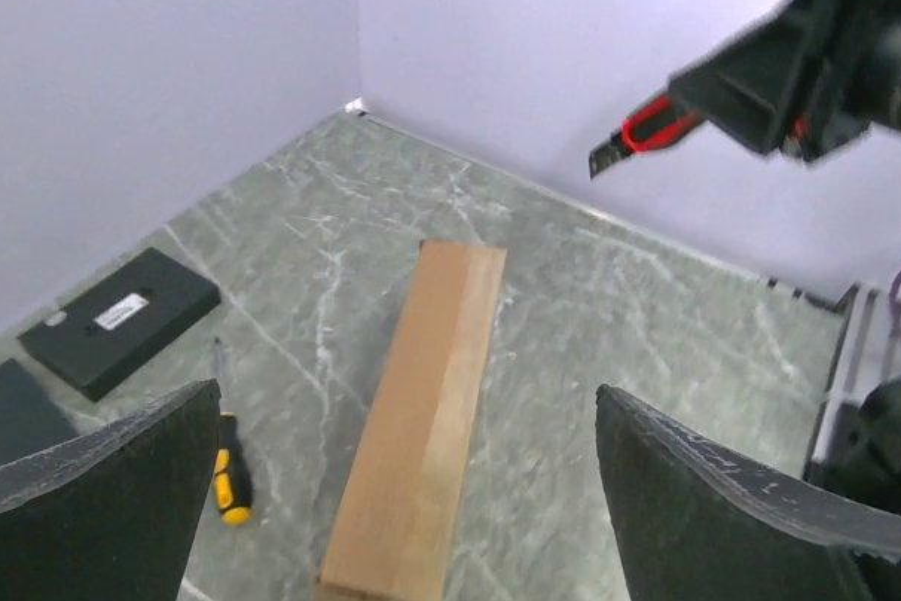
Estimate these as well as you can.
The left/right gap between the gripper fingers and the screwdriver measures 14.9 cm left.
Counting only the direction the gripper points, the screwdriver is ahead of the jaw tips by 13.3 cm.
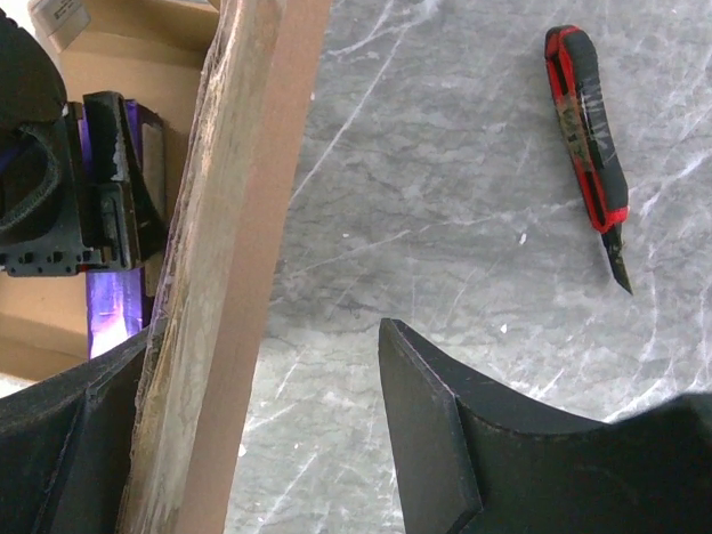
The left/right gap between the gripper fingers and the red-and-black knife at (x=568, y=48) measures 18.2 cm right.
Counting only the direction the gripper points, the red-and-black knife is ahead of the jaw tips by 23.8 cm.
